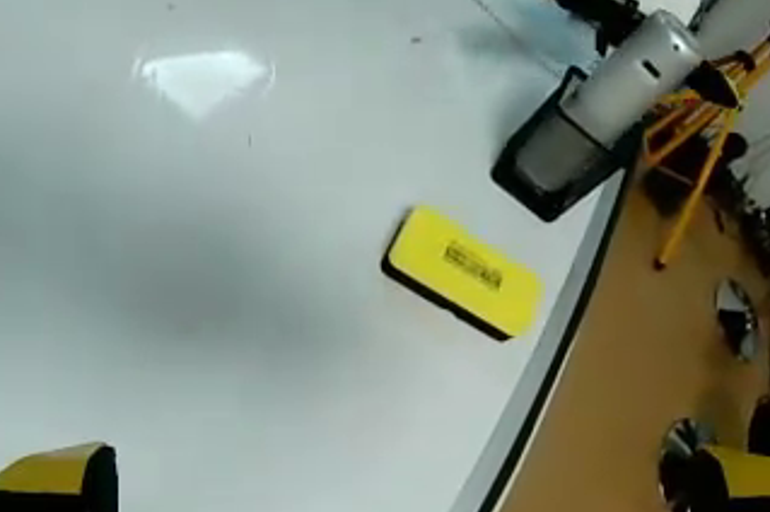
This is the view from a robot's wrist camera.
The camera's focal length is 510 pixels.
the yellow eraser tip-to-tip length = 110 mm.
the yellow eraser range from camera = 334 mm.
